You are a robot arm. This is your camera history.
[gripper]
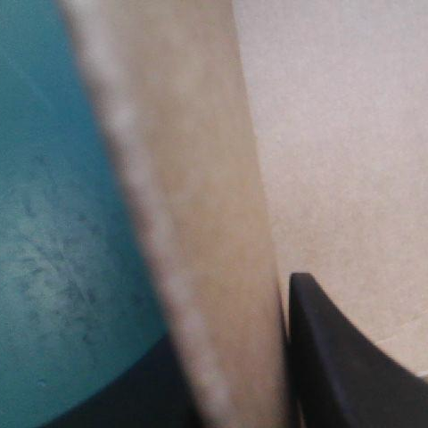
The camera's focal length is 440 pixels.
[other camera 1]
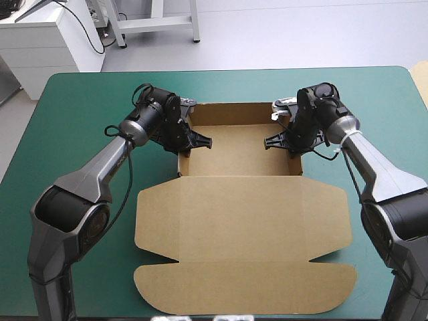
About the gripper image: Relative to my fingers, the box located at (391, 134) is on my right.
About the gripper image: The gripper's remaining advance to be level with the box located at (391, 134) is 6.5 centimetres.
